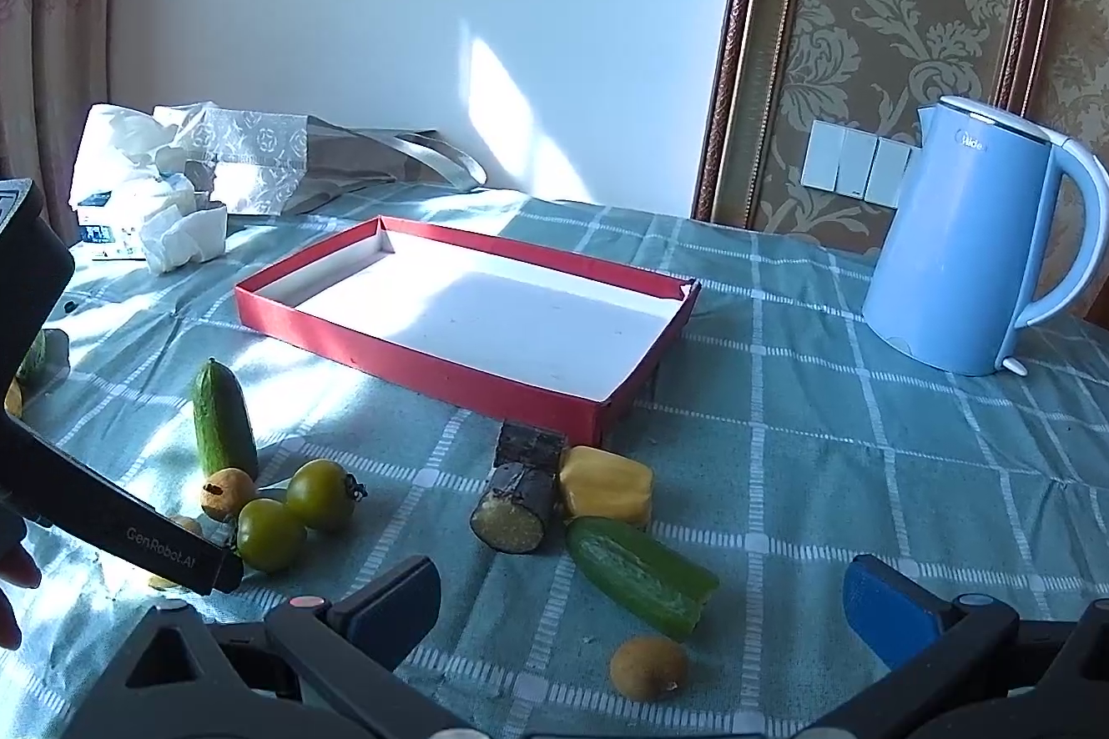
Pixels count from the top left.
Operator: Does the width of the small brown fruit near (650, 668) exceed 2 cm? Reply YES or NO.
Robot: YES
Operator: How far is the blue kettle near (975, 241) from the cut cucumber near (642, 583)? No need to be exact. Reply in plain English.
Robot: Straight line: 40 cm.
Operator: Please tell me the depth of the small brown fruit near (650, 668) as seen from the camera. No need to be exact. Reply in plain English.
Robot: It's about 23 cm away.
